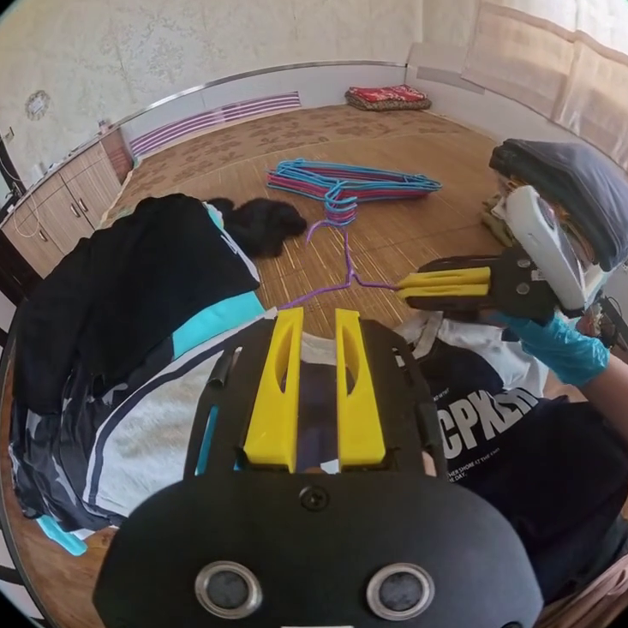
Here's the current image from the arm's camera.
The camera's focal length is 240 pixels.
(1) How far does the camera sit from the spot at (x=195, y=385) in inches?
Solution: 9.0
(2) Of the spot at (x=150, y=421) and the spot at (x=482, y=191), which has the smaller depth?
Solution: spot at (x=150, y=421)
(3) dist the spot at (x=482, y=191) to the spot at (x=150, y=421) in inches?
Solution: 37.6
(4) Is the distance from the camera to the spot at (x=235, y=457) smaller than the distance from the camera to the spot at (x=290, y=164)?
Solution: Yep.
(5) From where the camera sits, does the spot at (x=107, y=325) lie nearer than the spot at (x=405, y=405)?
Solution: Nope.
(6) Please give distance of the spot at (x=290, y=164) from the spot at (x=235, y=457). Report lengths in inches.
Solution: 30.3
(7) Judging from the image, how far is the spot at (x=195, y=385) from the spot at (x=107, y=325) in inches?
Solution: 9.6
